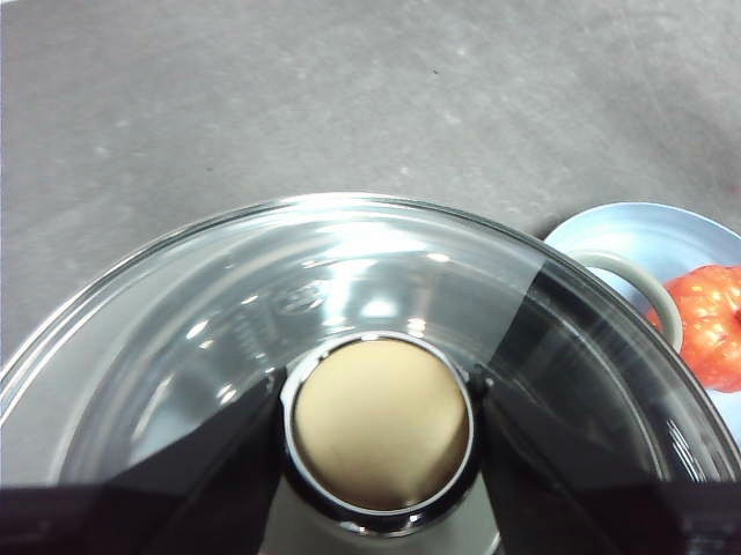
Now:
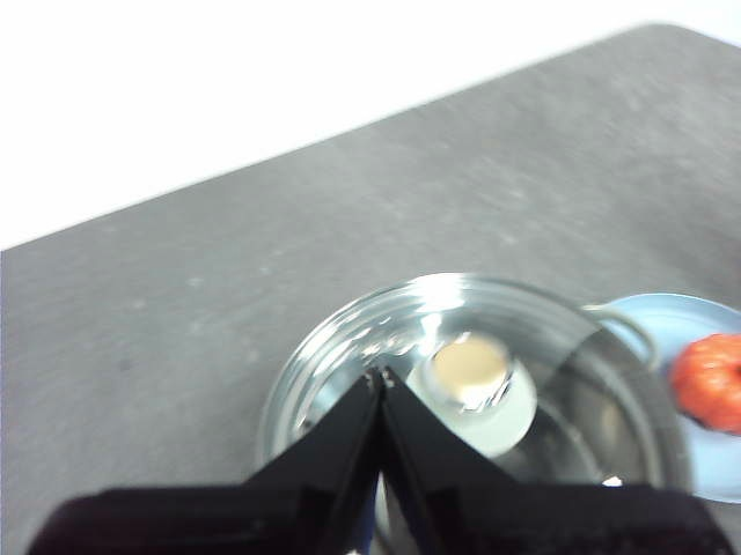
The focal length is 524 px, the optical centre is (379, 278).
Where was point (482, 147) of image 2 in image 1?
out of view
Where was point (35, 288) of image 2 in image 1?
out of view
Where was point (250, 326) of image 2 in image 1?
[81, 239]
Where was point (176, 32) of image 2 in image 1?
out of view
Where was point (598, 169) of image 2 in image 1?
[562, 22]
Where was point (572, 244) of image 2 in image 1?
[528, 128]
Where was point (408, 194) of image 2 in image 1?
[313, 43]
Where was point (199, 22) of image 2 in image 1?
out of view
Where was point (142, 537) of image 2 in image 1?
on the gripper
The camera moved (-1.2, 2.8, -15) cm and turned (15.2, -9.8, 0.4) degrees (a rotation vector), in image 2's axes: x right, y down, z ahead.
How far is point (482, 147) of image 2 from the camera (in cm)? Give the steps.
Same point in image 1: out of view, so can't triangulate
Depth by eye: about 75.1 cm
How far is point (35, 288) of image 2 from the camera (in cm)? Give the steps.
Same point in image 1: out of view, so can't triangulate
Depth by eye: about 63.7 cm
